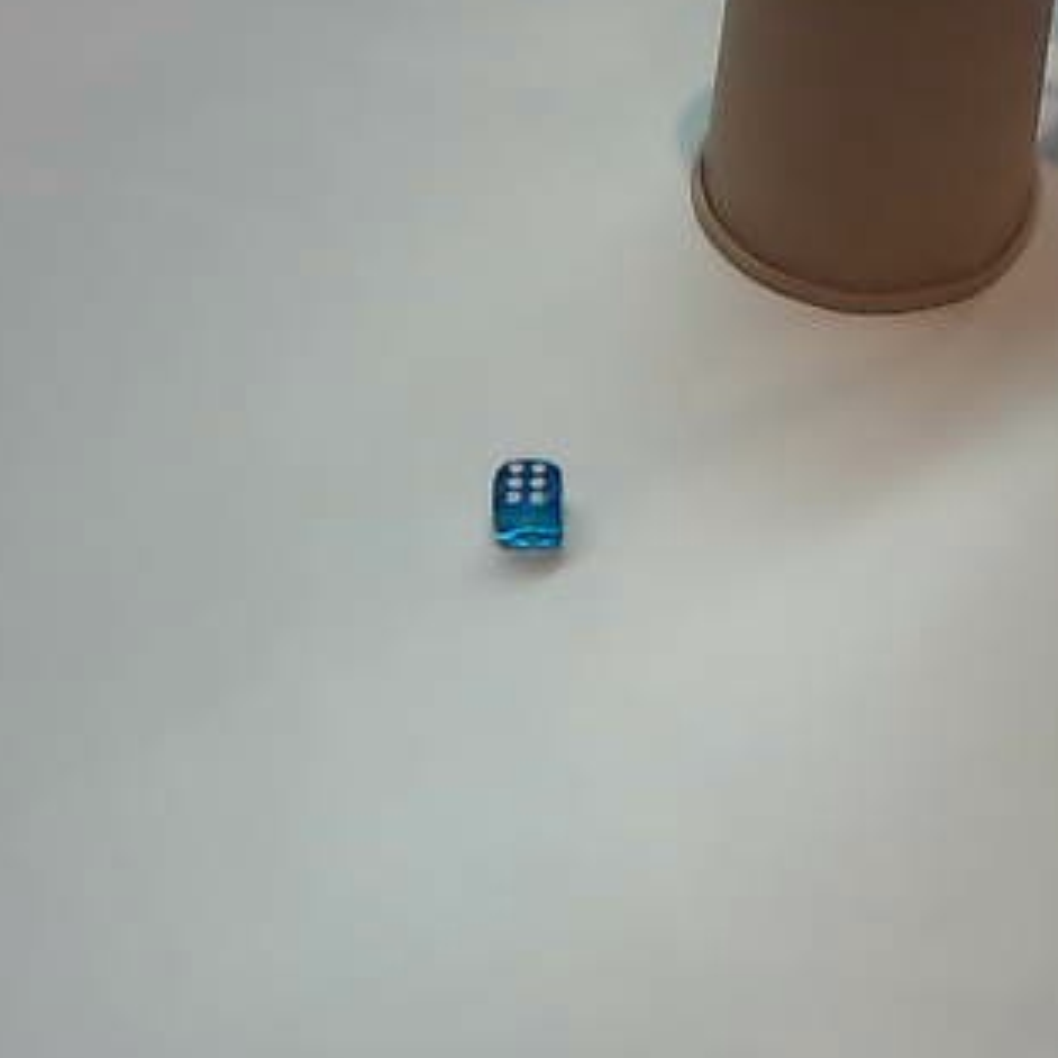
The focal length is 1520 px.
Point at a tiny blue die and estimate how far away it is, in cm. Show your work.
Pixel: (523, 490)
Endpoints: (527, 459), (527, 550)
Span in pixels = 550 − 459 = 91 px
Actual span ≈ 1.6 cm
Distance from the camera = focal length × actual span ÷ span in pixels = 1520 × 1.6 ÷ 91 = 26.7 cm
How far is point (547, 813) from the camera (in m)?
0.239
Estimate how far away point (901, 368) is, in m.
0.297
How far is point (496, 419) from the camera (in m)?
0.285
